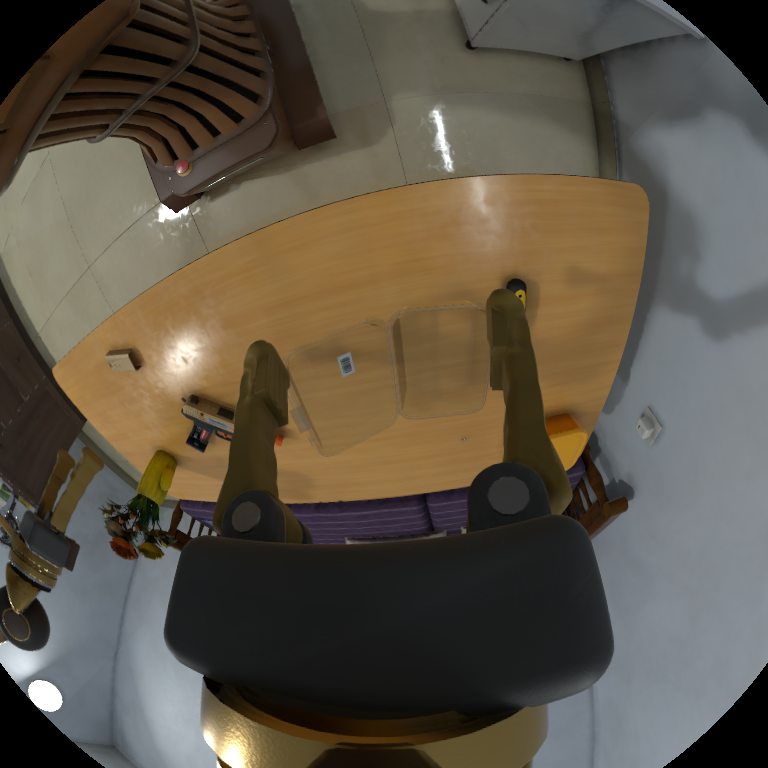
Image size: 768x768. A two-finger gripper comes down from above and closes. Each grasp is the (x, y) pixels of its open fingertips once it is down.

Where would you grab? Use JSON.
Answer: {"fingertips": [[111, 341], [132, 374]]}

